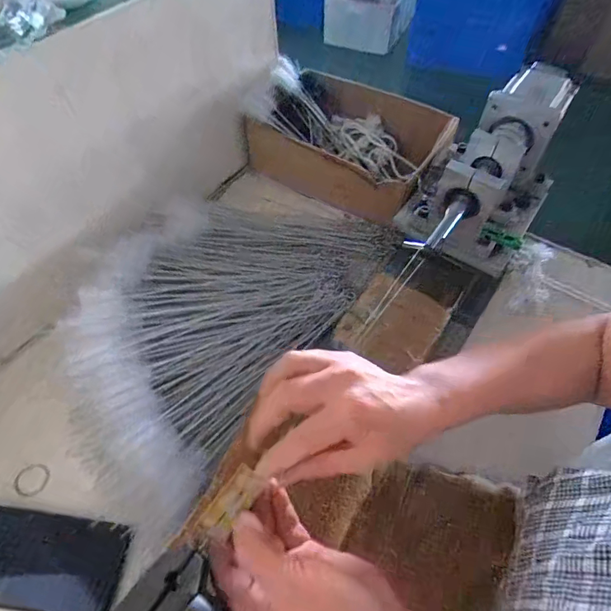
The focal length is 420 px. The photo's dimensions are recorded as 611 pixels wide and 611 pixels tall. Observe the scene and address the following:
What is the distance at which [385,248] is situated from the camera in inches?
23.77

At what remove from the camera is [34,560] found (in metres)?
0.396

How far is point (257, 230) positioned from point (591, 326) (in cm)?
40.6

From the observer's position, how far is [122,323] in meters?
0.444

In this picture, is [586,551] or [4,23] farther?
[4,23]

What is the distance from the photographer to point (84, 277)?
0.470m

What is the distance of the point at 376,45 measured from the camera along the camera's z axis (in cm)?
236.1

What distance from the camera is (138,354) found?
428 millimetres

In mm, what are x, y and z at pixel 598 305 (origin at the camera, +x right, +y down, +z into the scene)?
(370, 0, 533)

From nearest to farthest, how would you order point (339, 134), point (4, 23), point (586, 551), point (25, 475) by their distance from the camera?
point (586, 551), point (25, 475), point (339, 134), point (4, 23)

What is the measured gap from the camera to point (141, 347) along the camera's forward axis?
43.4 centimetres

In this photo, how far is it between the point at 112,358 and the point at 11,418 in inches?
6.59

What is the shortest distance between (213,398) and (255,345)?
76 mm

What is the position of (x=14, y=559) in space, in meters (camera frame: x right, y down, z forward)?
(-0.272, 0.237, 0.395)

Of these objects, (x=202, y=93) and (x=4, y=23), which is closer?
(x=202, y=93)

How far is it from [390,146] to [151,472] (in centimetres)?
58.0

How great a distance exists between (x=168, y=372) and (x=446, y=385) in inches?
10.63

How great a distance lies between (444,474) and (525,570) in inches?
6.33

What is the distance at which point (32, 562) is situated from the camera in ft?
1.297

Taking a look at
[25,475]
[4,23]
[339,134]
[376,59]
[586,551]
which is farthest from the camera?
[376,59]

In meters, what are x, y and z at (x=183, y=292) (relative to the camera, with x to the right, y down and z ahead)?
(-0.144, -0.015, 0.502)

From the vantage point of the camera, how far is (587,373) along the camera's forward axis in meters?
0.361

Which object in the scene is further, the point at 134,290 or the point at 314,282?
the point at 314,282
